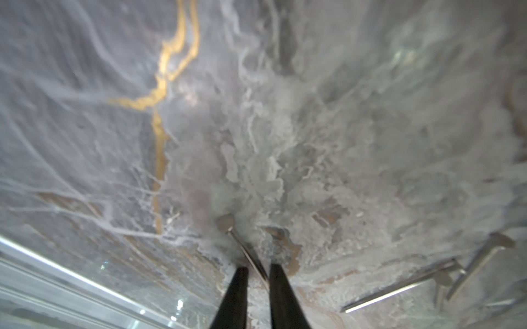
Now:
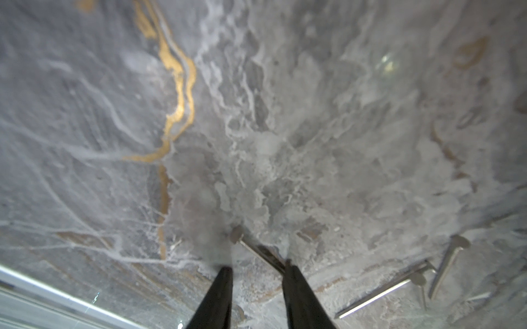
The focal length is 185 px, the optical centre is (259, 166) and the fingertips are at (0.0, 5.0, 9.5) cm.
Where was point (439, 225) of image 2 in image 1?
[480, 219]
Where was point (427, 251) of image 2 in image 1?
[457, 248]
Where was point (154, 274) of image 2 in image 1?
[148, 250]
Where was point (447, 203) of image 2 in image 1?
[498, 193]
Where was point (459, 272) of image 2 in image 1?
[488, 275]
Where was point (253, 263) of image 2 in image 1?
[259, 246]
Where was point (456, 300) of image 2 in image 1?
[474, 304]
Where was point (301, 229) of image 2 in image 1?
[318, 212]
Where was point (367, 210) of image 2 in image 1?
[400, 194]
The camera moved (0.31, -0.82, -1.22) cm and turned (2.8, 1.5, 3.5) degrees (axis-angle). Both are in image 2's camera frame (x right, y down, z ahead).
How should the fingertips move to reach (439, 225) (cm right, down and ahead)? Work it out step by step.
Same point in image 1: (480, 219)
Lens distortion: small
Without the rotation = (480, 219) rotated by (-2.8, -1.5, -3.5) degrees = (474, 214)
Parallax in x = 474 - 439 = 35 px
Pixels from centre = 474 - 259 = 215 px
Depth = (focal length · move right - pixels from centre · move ahead) / parallax = (185 · 0.31 - 215 · (-1.22)) / 35 = (57.35 - (-262.3)) / 35 = 319.65 / 35 = 9.1 cm
Right of the camera ≈ 8.9 cm
Down from the camera ≈ 2.7 cm
From the fingertips = (right, down, depth) - fingertips = (8.9, 2.7, 9.1) - (0.0, 5.0, 9.5) = (8.9, -2.3, -0.4) cm
If I closed now, would that point be between the fingertips? no
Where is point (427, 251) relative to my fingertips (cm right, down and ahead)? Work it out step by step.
Same point in image 1: (457, 248)
Lens distortion: small
Without the rotation = (457, 248) rotated by (-2.8, -1.5, -3.5) degrees = (456, 244)
Parallax in x = 456 - 427 = 29 px
Pixels from centre = 456 - 259 = 197 px
Depth = (focal length · move right - pixels from centre · move ahead) / parallax = (185 · 0.31 - 197 · (-1.22)) / 29 = (57.35 - (-240.34)) / 29 = 297.69 / 29 = 10.3 cm
Right of the camera ≈ 9.4 cm
Down from the camera ≈ 4.4 cm
From the fingertips = (right, down, depth) - fingertips = (9.4, 4.4, 10.3) - (0.0, 5.0, 9.5) = (9.4, -0.6, 0.8) cm
If I closed now, would that point be between the fingertips? no
